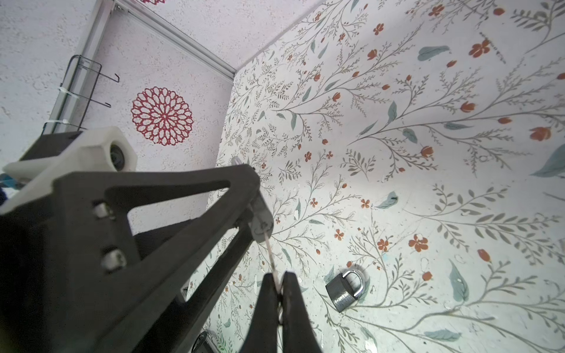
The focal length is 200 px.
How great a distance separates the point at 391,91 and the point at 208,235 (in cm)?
28.8

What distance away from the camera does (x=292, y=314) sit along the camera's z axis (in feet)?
0.223

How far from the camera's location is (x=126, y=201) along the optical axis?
0.089 metres

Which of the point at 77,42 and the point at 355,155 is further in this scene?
the point at 77,42

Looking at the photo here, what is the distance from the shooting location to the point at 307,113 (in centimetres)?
37.9

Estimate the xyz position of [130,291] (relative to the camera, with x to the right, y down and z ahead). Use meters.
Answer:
(-0.044, 0.033, 0.058)

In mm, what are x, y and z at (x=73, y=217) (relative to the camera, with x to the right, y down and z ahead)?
(-70, 15, 67)

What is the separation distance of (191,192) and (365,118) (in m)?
0.266

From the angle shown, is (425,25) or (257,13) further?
(257,13)

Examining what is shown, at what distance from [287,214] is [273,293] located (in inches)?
10.98

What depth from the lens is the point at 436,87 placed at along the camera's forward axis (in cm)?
22.9

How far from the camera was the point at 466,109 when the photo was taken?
20.4cm

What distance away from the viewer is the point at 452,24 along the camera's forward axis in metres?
0.232

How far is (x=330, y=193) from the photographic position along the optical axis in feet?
0.983

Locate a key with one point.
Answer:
(270, 254)

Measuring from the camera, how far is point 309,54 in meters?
0.419

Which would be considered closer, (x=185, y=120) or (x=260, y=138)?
(x=260, y=138)

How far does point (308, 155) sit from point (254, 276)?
239 millimetres
